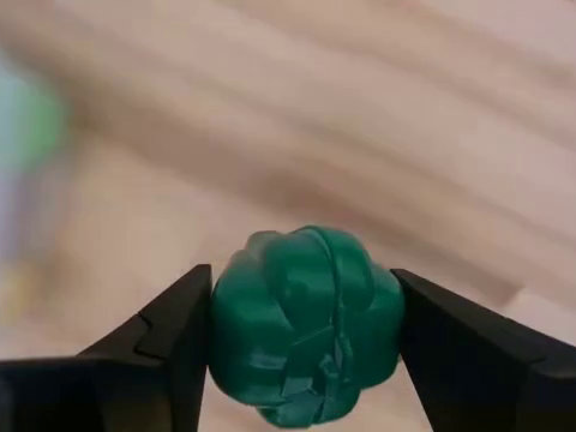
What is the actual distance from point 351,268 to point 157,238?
0.493ft

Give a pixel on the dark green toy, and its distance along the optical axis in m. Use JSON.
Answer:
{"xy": [305, 324], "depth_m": 0.078}

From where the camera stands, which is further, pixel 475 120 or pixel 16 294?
pixel 16 294

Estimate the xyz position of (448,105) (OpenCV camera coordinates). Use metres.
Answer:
(0.071, -0.049, 0.178)

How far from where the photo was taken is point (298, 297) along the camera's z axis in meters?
0.078

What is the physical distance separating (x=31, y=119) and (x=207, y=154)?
8.0 cm

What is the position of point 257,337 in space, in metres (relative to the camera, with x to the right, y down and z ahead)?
(-0.006, 0.024, 0.077)

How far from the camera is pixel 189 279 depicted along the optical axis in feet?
0.307

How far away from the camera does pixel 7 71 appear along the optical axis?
178 millimetres

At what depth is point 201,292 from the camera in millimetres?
86

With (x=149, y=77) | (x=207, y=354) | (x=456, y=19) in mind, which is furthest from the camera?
(x=149, y=77)

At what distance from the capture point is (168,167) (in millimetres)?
200

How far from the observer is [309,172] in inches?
7.52

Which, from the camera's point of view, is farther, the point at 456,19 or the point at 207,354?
the point at 456,19

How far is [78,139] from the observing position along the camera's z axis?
20.4cm

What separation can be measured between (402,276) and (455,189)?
9.9 centimetres

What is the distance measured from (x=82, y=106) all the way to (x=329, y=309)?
0.607 ft

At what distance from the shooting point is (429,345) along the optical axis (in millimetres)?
88
